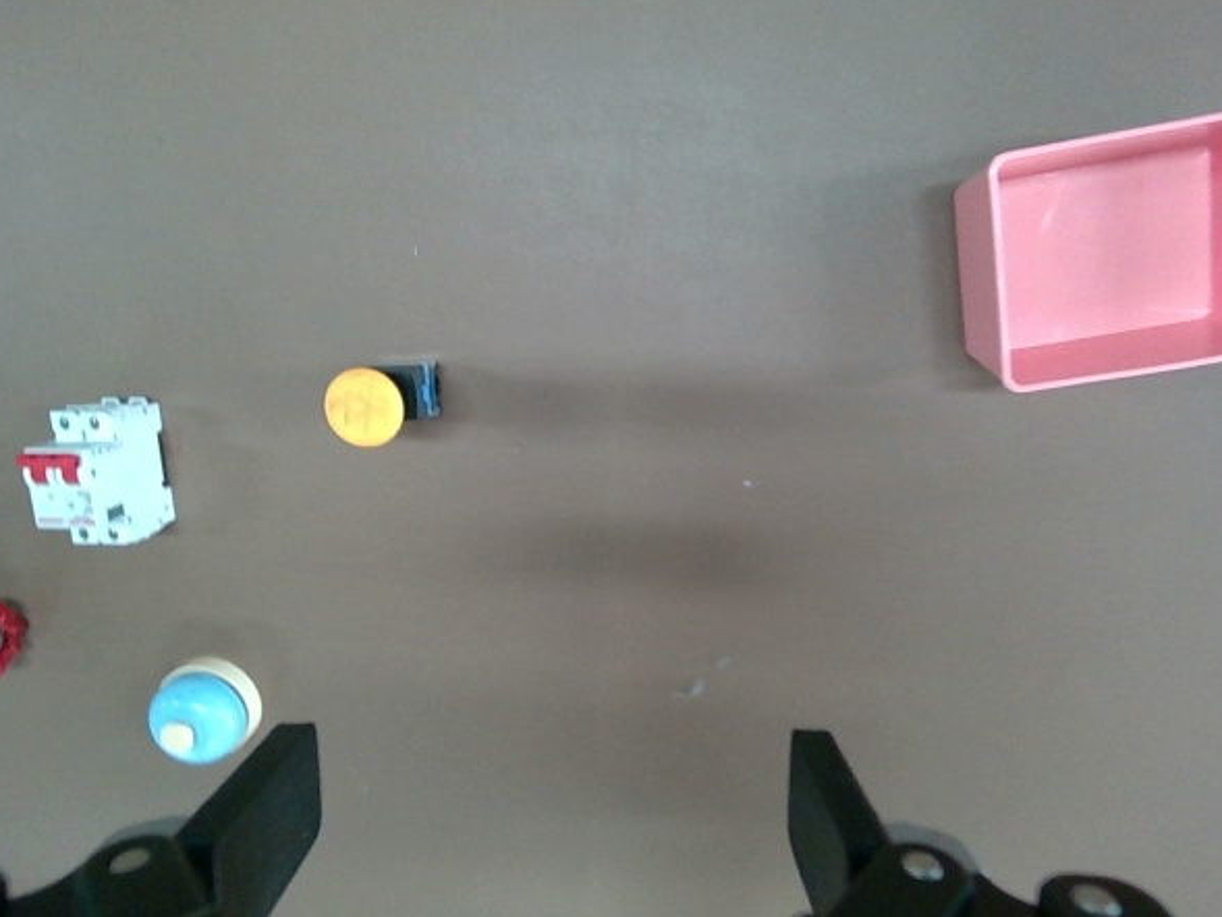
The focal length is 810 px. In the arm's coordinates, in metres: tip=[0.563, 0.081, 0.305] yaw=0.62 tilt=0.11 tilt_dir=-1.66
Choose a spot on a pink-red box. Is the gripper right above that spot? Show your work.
Pink-red box: at (1117, 245)
Spot straight below the gripper: (630, 452)
Error right in the picture ≈ 0.259 m
Error up in the picture ≈ 0.112 m
Picture right, in the arm's axes = (cos(yaw), sin(yaw)) = (cos(0.62), sin(0.62)) = (0.814, 0.581)
Picture up, in the arm's axes = (-sin(yaw), cos(yaw)) = (-0.581, 0.814)
Move = error right · picture right + error up · picture up = 0.259 · (0.814, 0.581) + 0.112 · (-0.581, 0.814) = (0.146, 0.242) m
Target = tip + move = (0.563, 0.081) + (0.146, 0.242) = (0.709, 0.323) m
Length of the move = √(0.146² + 0.242²) = 0.283 m
Lined up (within 0.02 m)? 0.283 ≥ 0.02, so no
